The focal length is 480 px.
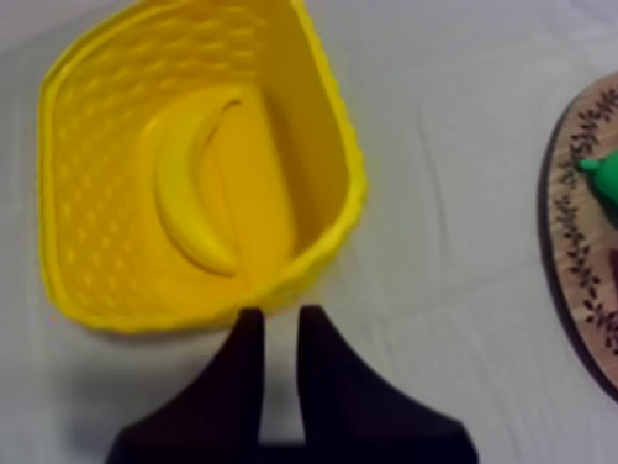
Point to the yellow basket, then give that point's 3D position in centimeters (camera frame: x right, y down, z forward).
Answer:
(82,185), at (-16.3, -3.4, 31.7)

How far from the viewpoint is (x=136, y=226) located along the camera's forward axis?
0.364 m

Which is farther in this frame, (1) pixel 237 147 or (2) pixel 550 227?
(1) pixel 237 147

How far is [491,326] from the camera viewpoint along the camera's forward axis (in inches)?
12.73

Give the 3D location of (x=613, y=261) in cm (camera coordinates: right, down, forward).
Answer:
(24.1, 2.2, 32.0)

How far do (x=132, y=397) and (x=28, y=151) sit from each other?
0.921 feet

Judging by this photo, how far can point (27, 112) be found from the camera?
17.58 inches

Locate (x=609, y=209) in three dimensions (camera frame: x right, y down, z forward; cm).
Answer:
(24.8, -1.9, 33.5)

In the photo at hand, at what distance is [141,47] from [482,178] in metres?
0.287

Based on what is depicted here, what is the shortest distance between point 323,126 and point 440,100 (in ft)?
0.551

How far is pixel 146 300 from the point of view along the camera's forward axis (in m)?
0.339

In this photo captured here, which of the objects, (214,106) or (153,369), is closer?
(153,369)

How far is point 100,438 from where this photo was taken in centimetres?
32.0

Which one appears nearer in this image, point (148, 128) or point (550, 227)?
point (550, 227)

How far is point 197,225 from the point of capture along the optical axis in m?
0.357

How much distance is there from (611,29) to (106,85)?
0.497 meters

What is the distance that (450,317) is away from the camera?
0.330 m

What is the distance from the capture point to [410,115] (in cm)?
39.2
